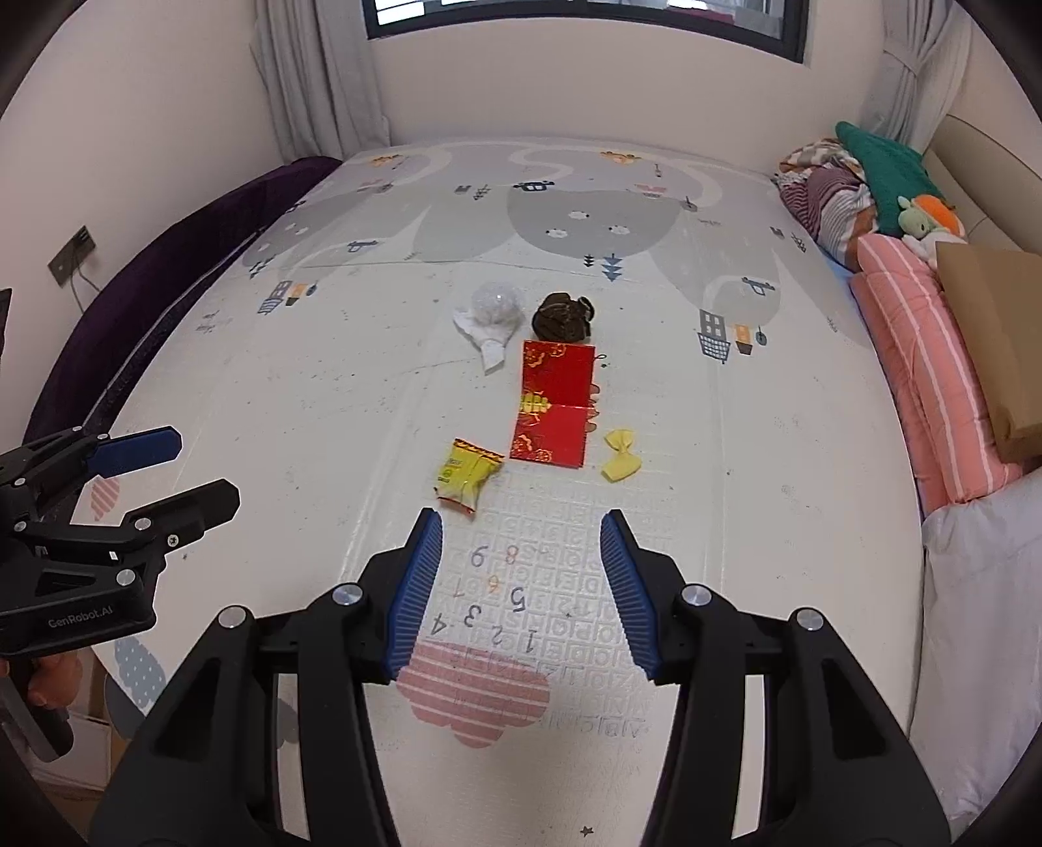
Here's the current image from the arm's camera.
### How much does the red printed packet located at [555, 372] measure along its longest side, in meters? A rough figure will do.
about 0.14 m

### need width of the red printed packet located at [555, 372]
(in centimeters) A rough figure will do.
about 9 cm

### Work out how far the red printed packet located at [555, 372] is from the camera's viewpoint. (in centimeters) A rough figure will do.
about 49 cm

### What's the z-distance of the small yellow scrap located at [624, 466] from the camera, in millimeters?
about 455 mm

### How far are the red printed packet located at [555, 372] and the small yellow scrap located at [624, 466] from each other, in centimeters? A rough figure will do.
about 14 cm

